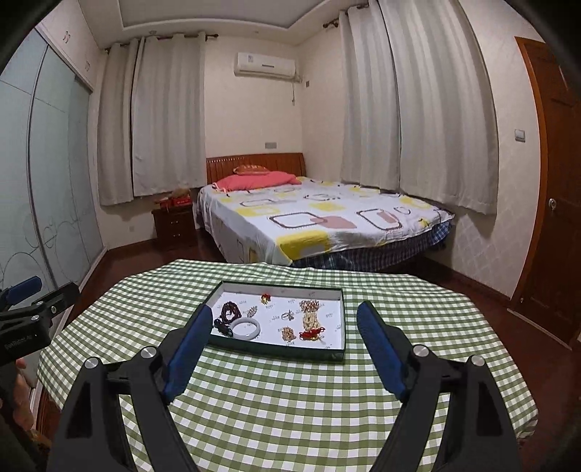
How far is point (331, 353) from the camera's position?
366 millimetres

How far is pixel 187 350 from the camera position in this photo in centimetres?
8.4

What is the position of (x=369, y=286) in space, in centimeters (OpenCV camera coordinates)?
(26.0, 11.3, 63.0)

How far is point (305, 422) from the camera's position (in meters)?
0.26

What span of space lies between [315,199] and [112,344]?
56.93 inches

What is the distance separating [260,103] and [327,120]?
0.95 meters

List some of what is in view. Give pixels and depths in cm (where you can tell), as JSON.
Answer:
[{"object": "wooden door", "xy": [556, 181]}, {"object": "dark bead bracelet", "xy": [231, 312]}, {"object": "white bangle", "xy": [247, 328]}, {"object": "small red charm", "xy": [265, 298], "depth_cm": 57.5}, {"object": "gold chain", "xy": [311, 319]}, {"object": "ring", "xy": [289, 315]}]

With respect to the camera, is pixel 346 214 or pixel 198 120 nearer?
pixel 346 214

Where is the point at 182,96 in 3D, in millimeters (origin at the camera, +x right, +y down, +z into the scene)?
(-1186, -1796, 1972)

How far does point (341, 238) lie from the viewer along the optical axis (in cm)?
90.0

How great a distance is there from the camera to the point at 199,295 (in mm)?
601

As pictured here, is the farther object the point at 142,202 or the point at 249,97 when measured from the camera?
the point at 249,97

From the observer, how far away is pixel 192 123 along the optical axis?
84.72 inches

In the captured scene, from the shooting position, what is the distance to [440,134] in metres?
1.17

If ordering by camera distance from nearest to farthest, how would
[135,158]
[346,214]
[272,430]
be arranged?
1. [272,430]
2. [346,214]
3. [135,158]

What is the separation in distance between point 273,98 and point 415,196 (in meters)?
2.30

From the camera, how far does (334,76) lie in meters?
2.06

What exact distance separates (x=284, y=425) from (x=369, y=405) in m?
0.14
